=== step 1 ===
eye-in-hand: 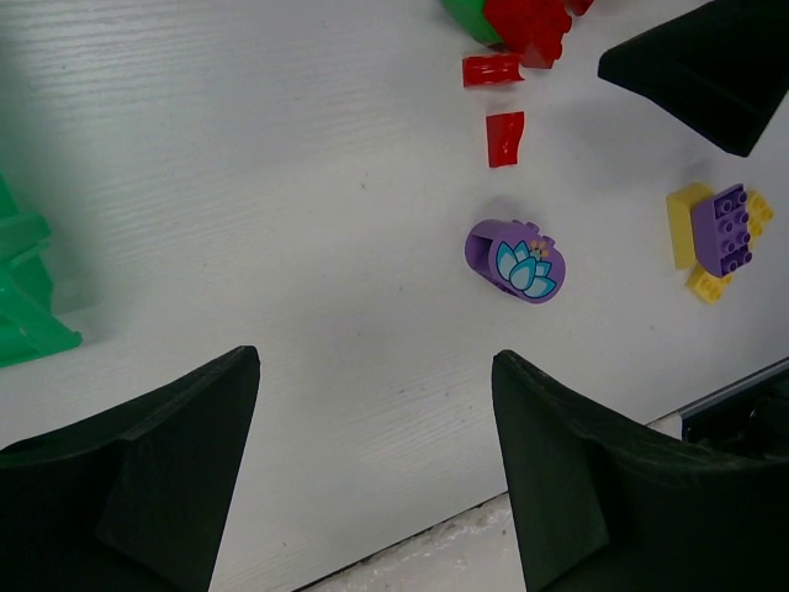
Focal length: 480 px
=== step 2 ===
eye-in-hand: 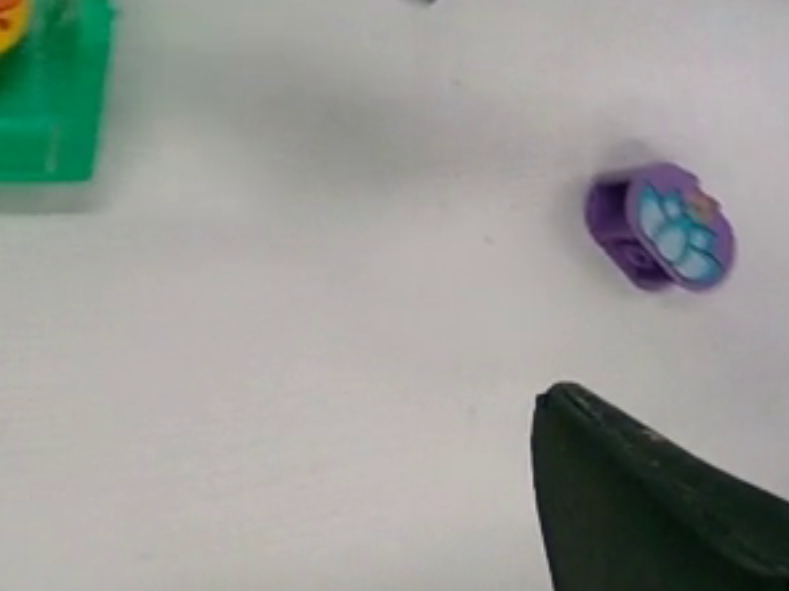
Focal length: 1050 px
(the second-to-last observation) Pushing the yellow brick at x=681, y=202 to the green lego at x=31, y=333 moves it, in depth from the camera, closer
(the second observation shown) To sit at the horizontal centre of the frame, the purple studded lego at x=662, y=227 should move left.
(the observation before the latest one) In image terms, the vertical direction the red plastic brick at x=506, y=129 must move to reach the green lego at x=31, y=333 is down.
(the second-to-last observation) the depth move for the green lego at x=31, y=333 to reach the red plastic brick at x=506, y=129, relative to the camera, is farther
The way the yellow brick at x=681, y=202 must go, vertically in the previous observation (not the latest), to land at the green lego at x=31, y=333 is down.
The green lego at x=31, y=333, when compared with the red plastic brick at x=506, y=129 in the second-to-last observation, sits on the left.
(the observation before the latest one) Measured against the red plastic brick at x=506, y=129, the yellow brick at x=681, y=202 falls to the right in the image.
